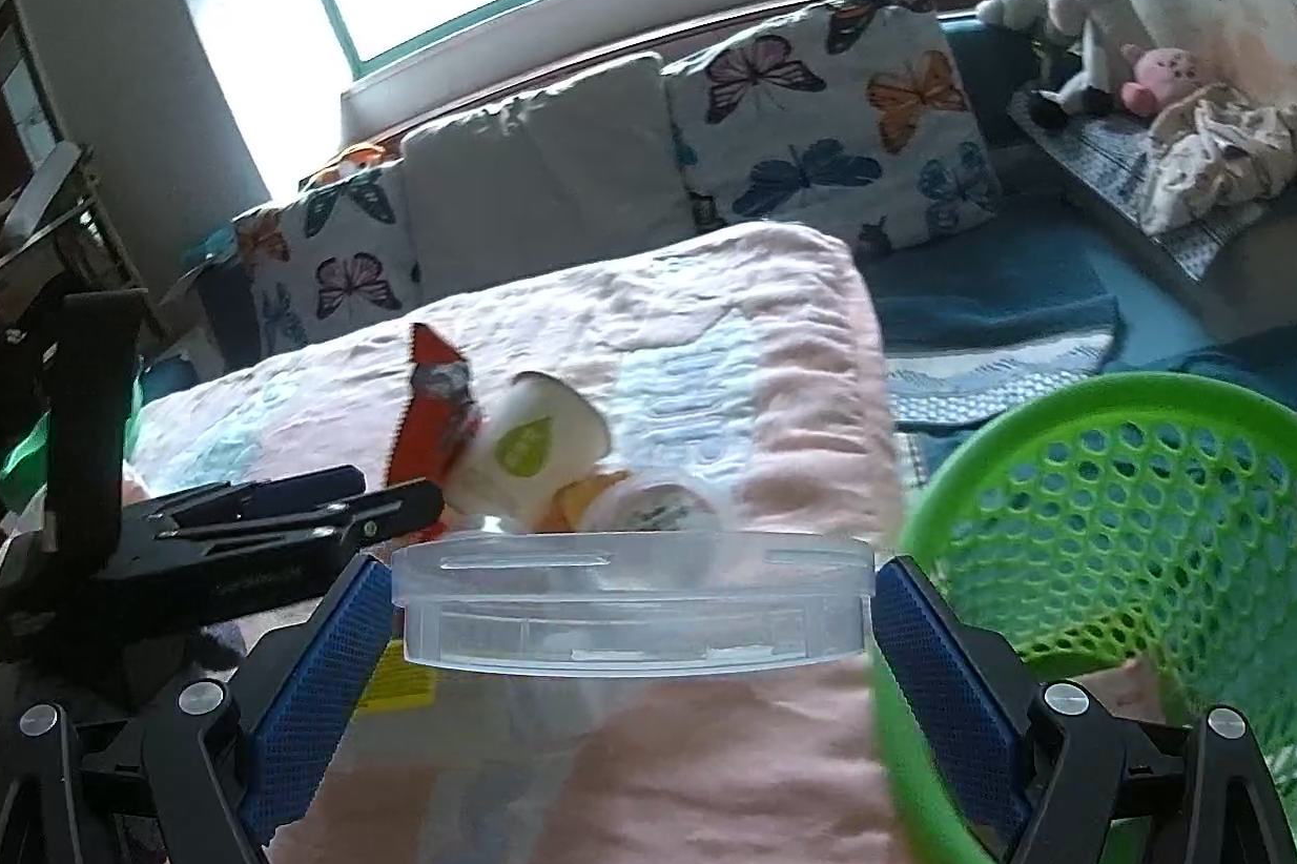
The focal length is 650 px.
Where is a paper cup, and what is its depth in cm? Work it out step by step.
Position in the image: (542, 434)
Endpoints: (467, 512), (580, 395)
Size in the image = sqrt((580 - 467)^2 + (512 - 395)^2) = 163 px
Physical size: about 8.0 cm
Distance = focal length * physical size / size in the image = 650 * 8.0 / 163 = 31.9 cm
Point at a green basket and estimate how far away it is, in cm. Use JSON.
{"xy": [1179, 520], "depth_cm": 25.8}
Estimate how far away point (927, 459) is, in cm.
65.9
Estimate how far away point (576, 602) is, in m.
0.102
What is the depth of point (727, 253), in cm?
53.5
